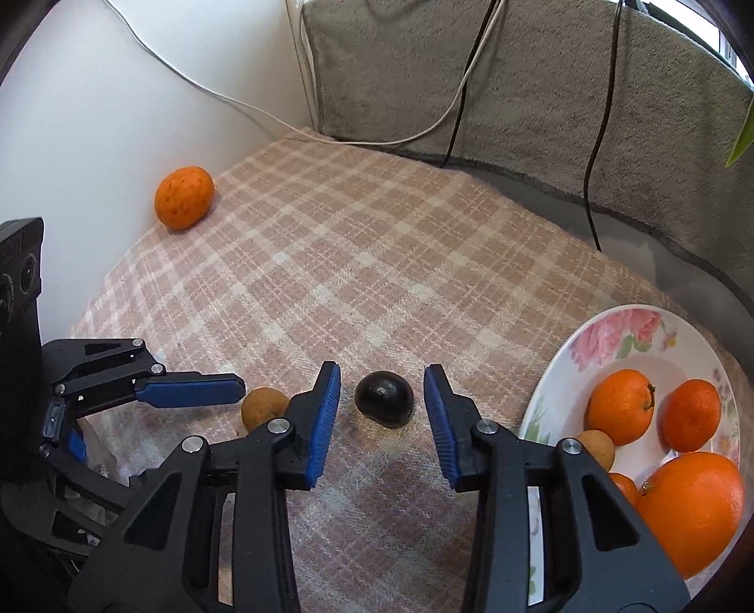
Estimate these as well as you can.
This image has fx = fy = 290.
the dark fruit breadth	2.8cm
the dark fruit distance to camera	11.8cm
